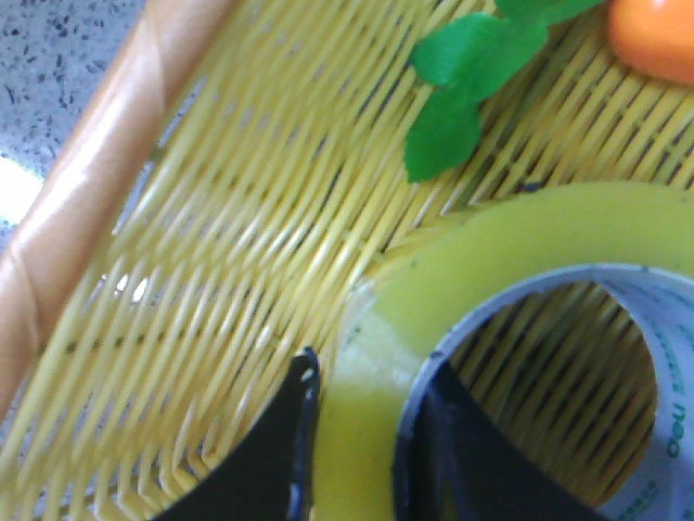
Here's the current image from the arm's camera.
[request] depth check: the surface at x=180, y=317 vs the surface at x=358, y=189, which is farther
Reply in plain English.
[reply] The surface at x=358, y=189 lies farther out.
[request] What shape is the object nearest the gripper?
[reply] A round ring
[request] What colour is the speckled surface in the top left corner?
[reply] The speckled surface is grey with dark flecks.
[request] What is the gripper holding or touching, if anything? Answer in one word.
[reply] Tape
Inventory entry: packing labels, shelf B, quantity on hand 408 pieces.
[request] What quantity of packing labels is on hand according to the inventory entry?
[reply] 408 pieces
[request] Distance of the tape at x=493, y=232 from the lens? Reply in plain English.
[reply] Roughly 8.4 centimetres from the viewpoint.
